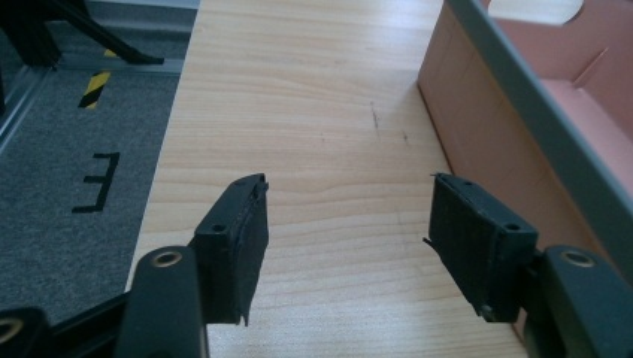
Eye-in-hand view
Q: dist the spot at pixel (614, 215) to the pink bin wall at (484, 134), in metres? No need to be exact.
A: Approx. 0.09 m.
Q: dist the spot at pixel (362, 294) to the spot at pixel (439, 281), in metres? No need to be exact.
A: Approx. 0.05 m.
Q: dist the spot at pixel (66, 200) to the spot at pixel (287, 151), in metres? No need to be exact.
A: Approx. 0.84 m.
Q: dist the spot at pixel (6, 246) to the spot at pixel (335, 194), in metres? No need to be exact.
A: Approx. 0.88 m.
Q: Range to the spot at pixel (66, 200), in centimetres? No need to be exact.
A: Approx. 80 cm.
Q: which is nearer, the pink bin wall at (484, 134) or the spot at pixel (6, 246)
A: The pink bin wall at (484, 134).
